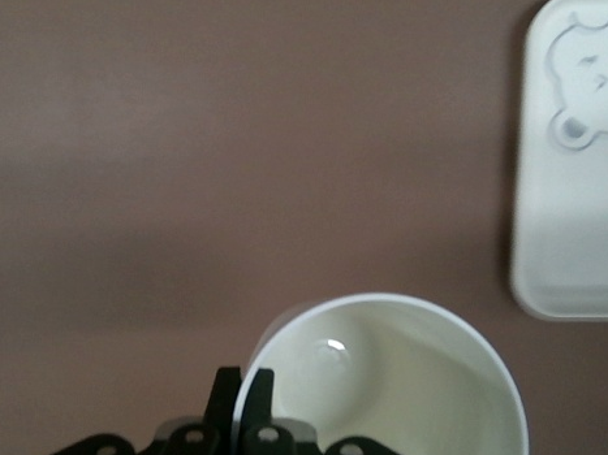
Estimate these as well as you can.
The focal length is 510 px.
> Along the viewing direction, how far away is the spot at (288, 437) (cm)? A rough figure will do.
12 centimetres
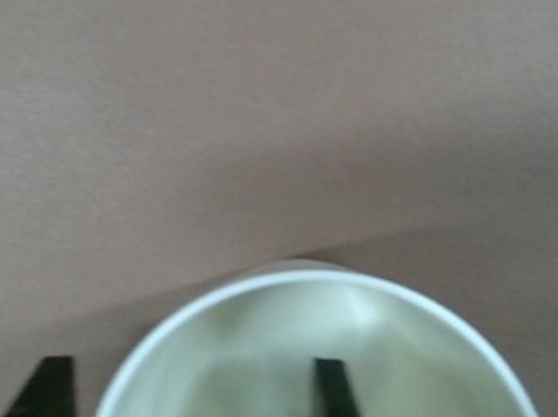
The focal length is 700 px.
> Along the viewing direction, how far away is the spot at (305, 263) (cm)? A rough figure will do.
19 centimetres
